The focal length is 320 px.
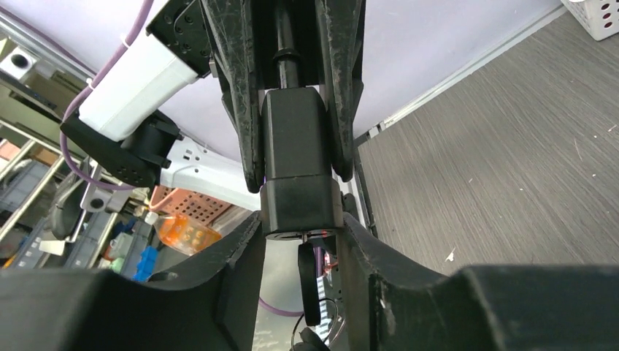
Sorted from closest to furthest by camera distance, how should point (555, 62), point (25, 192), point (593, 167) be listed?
point (593, 167) < point (555, 62) < point (25, 192)

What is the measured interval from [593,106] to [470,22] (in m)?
0.30

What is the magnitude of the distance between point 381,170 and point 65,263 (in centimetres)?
370.9

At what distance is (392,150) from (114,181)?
19.70 inches

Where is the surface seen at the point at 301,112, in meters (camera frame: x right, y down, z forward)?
(-0.001, -0.021, 0.101)

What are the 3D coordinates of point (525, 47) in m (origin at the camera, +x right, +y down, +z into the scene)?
(0.373, -0.224, 0.529)

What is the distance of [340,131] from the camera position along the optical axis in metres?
0.11

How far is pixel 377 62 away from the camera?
0.67 meters

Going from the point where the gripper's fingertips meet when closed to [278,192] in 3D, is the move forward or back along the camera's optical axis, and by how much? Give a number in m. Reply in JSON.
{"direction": "back", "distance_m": 0.057}

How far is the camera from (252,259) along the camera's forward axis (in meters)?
0.11

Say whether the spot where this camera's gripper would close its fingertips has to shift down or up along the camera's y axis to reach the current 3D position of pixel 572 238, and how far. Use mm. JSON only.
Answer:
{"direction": "down", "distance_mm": 48}

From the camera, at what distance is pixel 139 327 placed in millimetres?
42

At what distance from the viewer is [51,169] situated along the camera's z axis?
129.31 inches

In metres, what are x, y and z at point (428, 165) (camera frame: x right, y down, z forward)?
(0.210, -0.024, 0.541)

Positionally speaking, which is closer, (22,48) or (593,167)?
(593,167)

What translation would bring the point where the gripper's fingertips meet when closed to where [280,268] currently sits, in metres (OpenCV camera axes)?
(-0.049, 0.169, 0.512)

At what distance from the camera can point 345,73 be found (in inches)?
4.39

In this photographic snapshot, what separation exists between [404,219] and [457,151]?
5.49 inches

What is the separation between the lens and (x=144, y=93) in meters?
0.32

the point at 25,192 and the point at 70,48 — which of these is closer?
the point at 70,48

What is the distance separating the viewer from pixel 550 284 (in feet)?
0.11

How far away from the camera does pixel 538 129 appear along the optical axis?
1.443 feet

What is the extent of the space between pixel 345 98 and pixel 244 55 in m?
0.04

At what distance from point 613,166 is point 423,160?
244 millimetres

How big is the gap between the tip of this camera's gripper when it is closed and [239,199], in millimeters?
309

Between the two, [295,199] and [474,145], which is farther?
[474,145]

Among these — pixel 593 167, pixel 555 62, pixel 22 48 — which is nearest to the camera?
pixel 593 167
